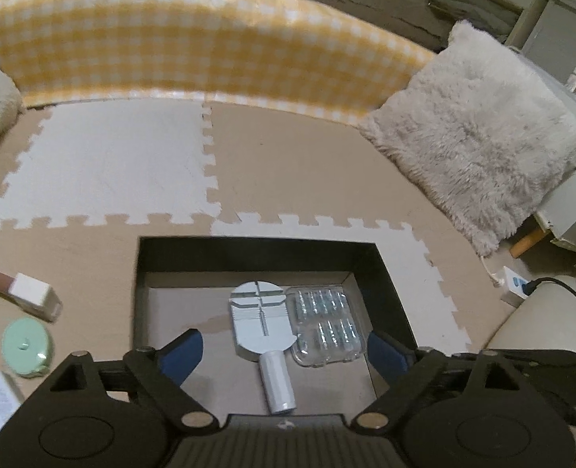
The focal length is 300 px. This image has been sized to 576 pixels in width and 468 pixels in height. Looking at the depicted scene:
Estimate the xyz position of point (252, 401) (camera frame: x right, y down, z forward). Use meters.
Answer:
(-0.027, 0.128, 0.201)

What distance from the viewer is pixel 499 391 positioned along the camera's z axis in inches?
2.25

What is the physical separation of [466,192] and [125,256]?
511 millimetres

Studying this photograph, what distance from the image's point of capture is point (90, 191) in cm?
28.4

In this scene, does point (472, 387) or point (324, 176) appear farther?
point (324, 176)

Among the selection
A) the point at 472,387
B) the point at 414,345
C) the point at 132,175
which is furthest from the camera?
the point at 132,175

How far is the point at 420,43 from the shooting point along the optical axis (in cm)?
144.4

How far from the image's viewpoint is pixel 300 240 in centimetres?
23.7

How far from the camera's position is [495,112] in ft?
1.258

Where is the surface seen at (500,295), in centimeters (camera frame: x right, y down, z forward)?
(36.4, 9.5, 40.4)

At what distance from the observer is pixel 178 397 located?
2.56 inches

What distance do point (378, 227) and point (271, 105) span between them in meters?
0.313

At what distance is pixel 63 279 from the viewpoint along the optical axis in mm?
211

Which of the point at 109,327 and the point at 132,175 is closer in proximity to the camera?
the point at 109,327

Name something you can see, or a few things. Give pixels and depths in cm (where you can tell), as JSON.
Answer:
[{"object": "black cable", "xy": [532, 286]}, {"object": "black open box", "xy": [258, 249], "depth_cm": 23.3}, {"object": "white handle", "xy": [277, 381], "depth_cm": 19.4}, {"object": "mint green round case", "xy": [28, 346]}, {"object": "yellow gingham cushion", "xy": [206, 46], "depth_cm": 39.4}, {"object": "brown-and-white block", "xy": [24, 294]}]

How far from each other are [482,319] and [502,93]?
381 mm

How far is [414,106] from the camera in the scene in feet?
1.599

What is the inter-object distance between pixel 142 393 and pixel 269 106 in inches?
21.35
